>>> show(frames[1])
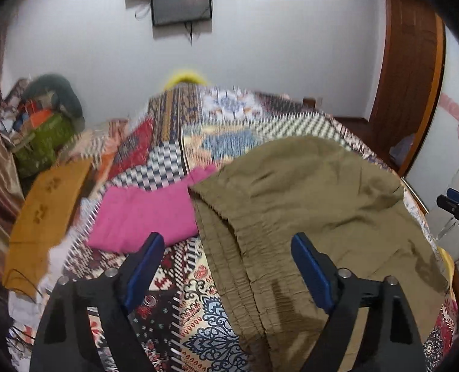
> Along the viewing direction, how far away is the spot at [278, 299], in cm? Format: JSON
{"estimate_cm": 14.9}
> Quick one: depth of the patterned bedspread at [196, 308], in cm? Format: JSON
{"estimate_cm": 15.5}
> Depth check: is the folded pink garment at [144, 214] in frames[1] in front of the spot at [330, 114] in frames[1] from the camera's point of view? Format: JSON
{"estimate": true}
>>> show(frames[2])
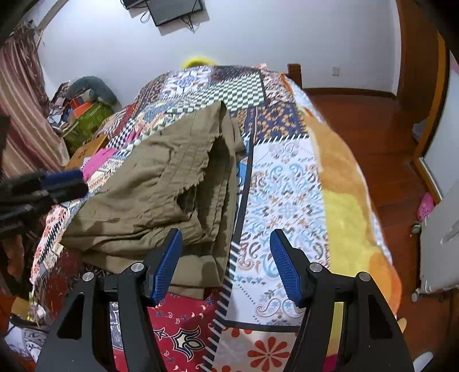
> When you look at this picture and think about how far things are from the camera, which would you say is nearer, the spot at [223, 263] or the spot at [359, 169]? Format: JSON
{"estimate": "spot at [223, 263]"}
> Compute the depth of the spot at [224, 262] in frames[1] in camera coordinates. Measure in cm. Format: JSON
{"estimate_cm": 19.0}
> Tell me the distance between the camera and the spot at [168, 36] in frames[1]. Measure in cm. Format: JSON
{"estimate_cm": 92.0}
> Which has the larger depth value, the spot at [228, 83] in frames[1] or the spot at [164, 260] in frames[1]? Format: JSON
{"estimate": "spot at [228, 83] in frames[1]"}
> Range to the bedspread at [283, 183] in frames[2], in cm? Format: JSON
{"estimate_cm": 23.2}
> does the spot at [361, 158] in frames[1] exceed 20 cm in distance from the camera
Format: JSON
{"estimate": true}
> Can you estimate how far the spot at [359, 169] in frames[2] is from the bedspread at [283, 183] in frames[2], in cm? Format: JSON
{"estimate_cm": 16.9}
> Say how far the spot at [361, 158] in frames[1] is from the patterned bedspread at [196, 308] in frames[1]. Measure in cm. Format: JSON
{"estimate_cm": 39.7}
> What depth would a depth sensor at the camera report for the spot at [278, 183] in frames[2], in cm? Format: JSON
{"estimate_cm": 23.6}
